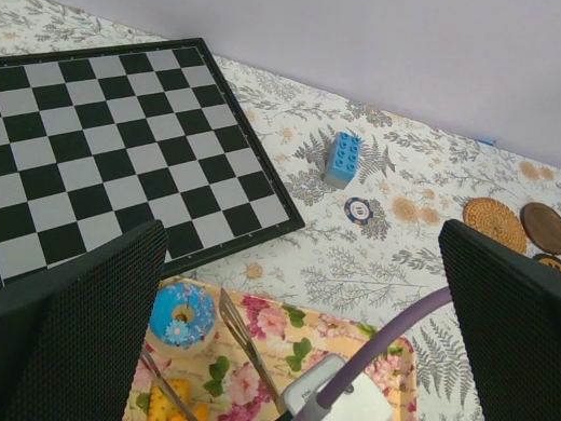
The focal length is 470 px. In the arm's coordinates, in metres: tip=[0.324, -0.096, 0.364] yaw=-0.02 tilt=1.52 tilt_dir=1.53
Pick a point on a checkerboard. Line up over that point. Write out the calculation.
Checkerboard: pixel (101, 137)
Spot straight below the gripper: (168, 409)
Offset right in the picture ≈ -0.122 m
Offset up in the picture ≈ 0.262 m
Picture right, in the arm's axes = (cos(yaw), sin(yaw)) = (cos(-0.02), sin(-0.02)) = (1.000, -0.020)
Picture up, in the arm's axes = (-sin(yaw), cos(yaw)) = (0.020, 1.000)
Move = offset right · picture right + offset up · picture up = -0.122 · (1.000, -0.020) + 0.262 · (0.020, 1.000) = (-0.117, 0.264) m
Goal = tip + move = (0.324, -0.096) + (-0.117, 0.264) = (0.207, 0.168) m
Length of the move = √((-0.117)² + 0.264²) = 0.289 m
Already lined up (within 0.02 m)? 0.289 ≥ 0.02, so no
